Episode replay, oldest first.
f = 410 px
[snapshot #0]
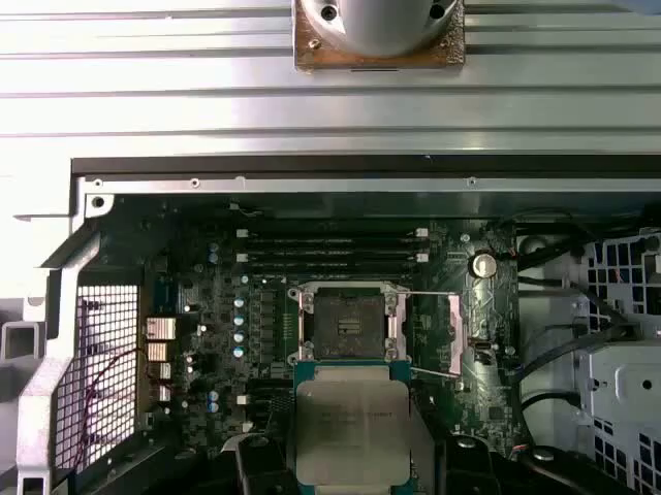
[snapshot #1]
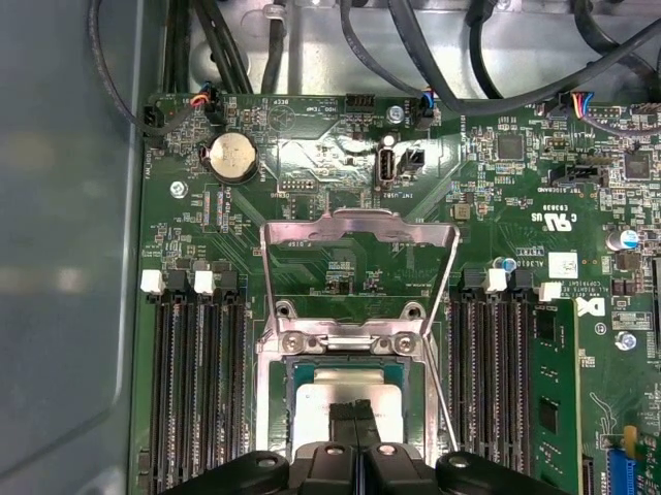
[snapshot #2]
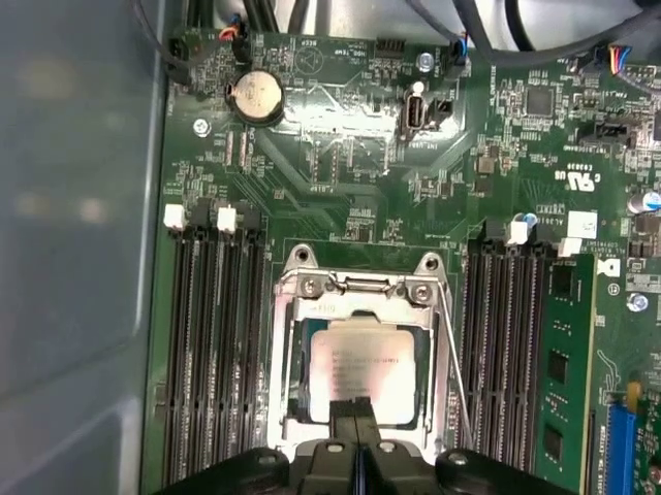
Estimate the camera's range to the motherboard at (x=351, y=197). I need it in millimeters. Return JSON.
{"estimate_mm": 177}
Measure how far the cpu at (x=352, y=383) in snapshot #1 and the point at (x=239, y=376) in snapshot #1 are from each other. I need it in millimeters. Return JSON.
{"estimate_mm": 47}
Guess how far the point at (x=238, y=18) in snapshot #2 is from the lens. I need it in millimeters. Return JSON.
{"estimate_mm": 158}
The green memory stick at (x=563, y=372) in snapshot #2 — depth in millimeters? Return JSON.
{"estimate_mm": 157}
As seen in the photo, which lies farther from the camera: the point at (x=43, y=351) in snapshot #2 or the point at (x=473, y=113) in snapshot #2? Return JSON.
{"estimate": "point at (x=473, y=113) in snapshot #2"}
